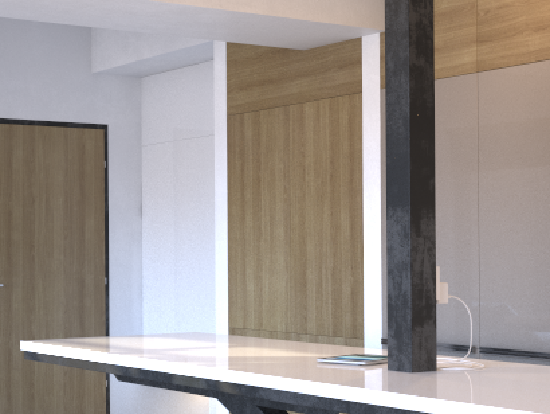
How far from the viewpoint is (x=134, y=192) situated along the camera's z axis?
829 centimetres

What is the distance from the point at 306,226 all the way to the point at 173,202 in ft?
7.16

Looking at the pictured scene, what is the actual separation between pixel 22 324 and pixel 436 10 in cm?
377

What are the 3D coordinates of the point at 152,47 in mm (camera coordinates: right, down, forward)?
(-774, -999, 7484)

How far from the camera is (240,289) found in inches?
253

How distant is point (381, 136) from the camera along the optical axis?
5.55m

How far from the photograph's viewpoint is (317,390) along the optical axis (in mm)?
3101

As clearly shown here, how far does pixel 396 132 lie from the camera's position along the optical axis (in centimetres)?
341

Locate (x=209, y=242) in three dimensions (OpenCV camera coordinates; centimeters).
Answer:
(-42, 23, 763)

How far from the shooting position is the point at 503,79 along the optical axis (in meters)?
4.97

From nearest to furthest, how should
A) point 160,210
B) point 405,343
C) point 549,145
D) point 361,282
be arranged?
1. point 405,343
2. point 549,145
3. point 361,282
4. point 160,210

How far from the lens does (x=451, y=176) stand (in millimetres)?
5190

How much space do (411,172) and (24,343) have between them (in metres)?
1.87

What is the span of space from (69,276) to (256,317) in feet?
6.88

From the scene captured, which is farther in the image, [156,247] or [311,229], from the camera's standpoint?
[156,247]

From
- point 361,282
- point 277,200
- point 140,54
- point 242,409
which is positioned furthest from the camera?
point 140,54

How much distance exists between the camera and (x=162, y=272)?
8.08 meters

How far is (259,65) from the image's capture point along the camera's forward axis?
20.7ft

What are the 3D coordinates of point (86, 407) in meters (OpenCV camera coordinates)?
(-1.28, 1.36, 7.99)

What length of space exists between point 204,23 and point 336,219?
1.19 meters

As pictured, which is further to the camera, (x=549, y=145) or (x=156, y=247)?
(x=156, y=247)

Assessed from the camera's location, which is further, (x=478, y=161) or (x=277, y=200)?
(x=277, y=200)

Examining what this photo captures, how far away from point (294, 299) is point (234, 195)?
76cm
